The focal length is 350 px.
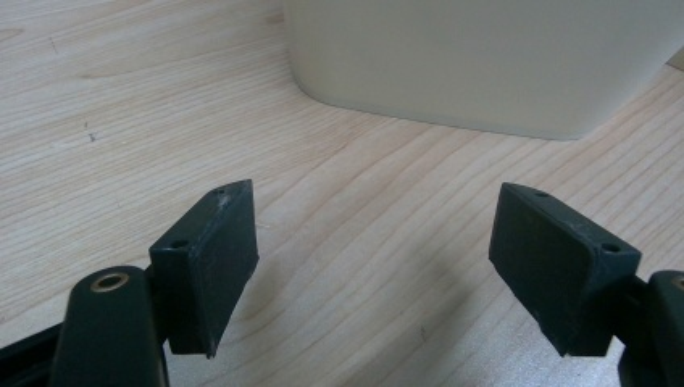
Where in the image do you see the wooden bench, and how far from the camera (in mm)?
[104,104], 146 mm

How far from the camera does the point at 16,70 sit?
15.5cm

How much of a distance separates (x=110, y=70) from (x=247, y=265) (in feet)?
0.424

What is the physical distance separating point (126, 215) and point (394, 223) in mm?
92

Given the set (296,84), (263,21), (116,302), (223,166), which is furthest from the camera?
(263,21)

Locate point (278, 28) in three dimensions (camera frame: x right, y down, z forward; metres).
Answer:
(-0.033, -0.085, 0.179)

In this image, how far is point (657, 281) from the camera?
6.1 centimetres

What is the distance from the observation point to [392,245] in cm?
11.7

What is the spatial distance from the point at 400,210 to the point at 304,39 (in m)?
0.072

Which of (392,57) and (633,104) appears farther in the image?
(633,104)

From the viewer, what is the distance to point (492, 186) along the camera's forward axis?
5.19 inches

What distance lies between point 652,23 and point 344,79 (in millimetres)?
97

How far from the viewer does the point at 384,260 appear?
0.374ft

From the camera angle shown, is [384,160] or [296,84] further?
[296,84]

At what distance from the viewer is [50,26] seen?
172mm

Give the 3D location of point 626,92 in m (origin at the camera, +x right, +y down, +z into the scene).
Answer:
(0.103, -0.037, 0.126)

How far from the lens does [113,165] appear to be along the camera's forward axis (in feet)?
0.425

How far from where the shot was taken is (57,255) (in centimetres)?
11.0
